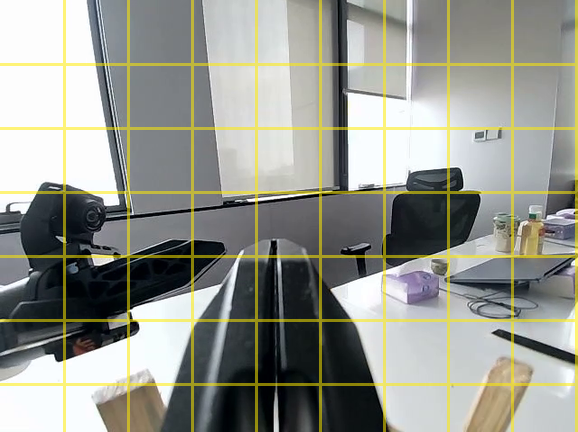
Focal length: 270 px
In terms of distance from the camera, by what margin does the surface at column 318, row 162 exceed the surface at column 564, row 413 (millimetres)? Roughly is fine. 1647 millimeters
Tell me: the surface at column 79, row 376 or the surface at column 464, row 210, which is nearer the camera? The surface at column 79, row 376
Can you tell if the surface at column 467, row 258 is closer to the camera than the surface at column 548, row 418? No
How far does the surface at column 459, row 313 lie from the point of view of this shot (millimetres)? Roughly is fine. 675 millimeters
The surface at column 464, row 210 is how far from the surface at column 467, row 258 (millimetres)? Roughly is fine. 708 millimeters
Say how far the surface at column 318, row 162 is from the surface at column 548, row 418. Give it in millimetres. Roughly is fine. 1828 millimeters
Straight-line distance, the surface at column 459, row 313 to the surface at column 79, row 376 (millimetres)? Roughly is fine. 842 millimeters
